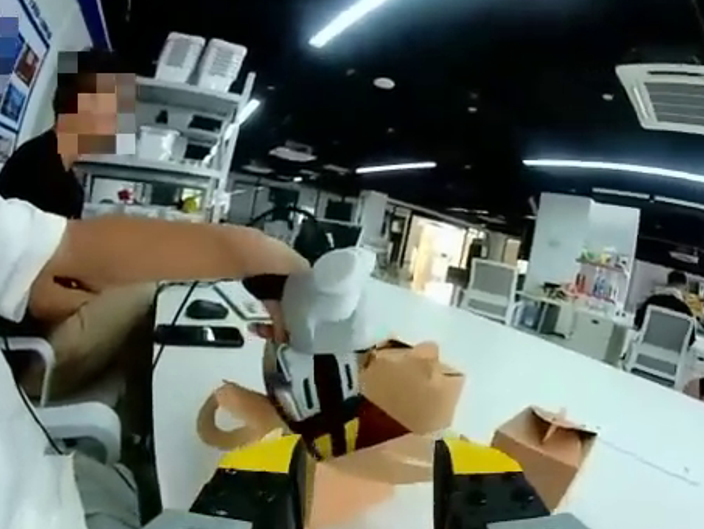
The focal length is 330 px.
depth reading for the spot at pixel column 406, row 213 (m): 5.6
the spot at pixel column 608, row 280 distance from viewpoint (m): 2.9
true distance the spot at pixel column 608, row 280 to the spot at pixel column 521, row 126 (m): 2.0
camera-to-spot at pixel column 521, row 126 distance (m): 3.1
depth to the spot at pixel column 599, row 237 (m): 3.2
